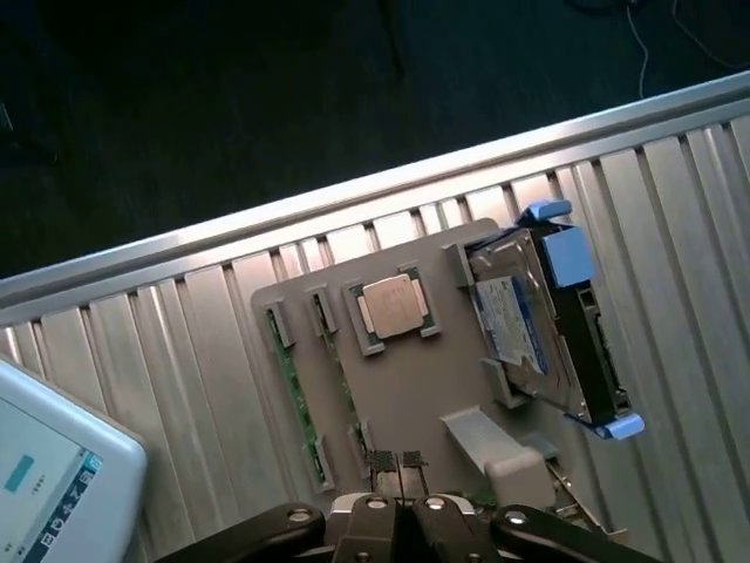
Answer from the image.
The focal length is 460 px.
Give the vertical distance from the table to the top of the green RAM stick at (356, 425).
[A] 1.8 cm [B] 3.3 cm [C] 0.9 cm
[B]
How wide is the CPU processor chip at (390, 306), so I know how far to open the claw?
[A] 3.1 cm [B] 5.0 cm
[B]
